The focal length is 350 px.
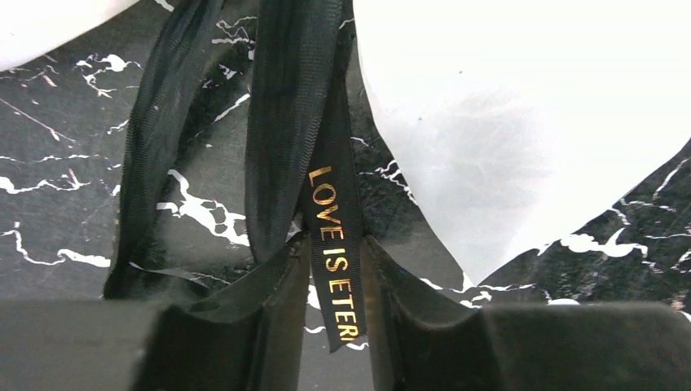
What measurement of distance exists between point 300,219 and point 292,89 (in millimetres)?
53

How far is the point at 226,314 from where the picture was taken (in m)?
0.067

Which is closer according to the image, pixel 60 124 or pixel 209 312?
pixel 209 312

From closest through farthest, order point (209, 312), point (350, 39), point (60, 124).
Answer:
point (209, 312) → point (350, 39) → point (60, 124)

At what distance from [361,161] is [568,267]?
0.329ft

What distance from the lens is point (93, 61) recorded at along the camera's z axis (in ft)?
0.417

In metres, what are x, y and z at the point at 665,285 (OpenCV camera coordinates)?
(0.140, 0.037, 0.149)

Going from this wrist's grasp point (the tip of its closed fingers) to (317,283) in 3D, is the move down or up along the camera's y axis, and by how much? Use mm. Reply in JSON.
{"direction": "down", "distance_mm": 19}

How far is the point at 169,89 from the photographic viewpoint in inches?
5.03

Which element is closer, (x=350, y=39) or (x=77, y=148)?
(x=350, y=39)

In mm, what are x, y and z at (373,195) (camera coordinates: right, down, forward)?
(14, -2, 141)

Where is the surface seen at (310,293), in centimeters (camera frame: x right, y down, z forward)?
(-1.3, 4.4, 16.2)

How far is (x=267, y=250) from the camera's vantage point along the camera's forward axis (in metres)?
0.149

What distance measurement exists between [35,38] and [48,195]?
66mm

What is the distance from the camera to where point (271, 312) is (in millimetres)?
69

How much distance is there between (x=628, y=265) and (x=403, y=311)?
0.442 feet

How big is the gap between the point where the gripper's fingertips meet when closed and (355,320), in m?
0.042

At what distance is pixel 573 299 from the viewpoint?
0.510ft

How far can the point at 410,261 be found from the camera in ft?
0.503

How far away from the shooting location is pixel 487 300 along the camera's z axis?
0.159 meters

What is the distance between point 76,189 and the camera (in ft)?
0.493

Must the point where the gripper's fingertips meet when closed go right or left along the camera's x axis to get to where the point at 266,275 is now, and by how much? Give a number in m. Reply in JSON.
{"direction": "left", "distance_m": 0.017}

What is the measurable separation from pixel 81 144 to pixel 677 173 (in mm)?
231

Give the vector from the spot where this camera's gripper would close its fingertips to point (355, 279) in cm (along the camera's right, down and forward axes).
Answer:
(1.0, 1.7, 0.4)

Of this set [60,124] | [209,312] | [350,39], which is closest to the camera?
[209,312]

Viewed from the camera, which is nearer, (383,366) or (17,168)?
(383,366)

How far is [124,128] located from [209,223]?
5.0 centimetres
